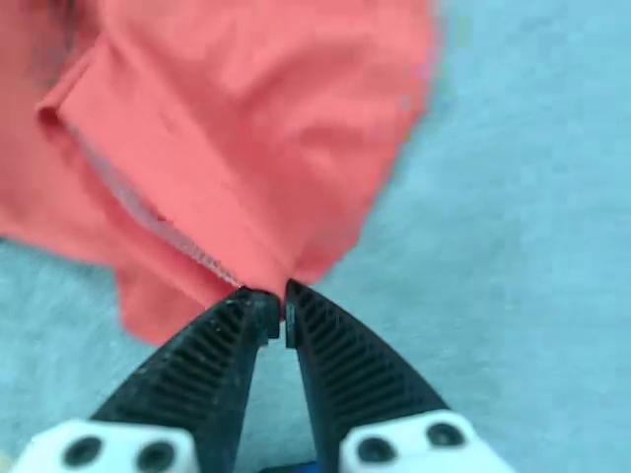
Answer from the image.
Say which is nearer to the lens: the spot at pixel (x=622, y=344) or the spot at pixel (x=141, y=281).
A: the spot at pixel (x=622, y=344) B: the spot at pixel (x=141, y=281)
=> B
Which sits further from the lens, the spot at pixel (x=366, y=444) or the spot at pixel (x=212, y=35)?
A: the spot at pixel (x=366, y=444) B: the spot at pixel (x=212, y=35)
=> B
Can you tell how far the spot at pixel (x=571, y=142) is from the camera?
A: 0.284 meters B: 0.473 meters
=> A
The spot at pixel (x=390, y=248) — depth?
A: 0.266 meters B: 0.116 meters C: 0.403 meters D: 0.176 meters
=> A
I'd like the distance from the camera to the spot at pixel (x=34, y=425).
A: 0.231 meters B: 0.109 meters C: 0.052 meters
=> A
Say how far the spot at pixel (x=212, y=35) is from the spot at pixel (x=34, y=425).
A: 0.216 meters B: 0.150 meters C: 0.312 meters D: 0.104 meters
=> A
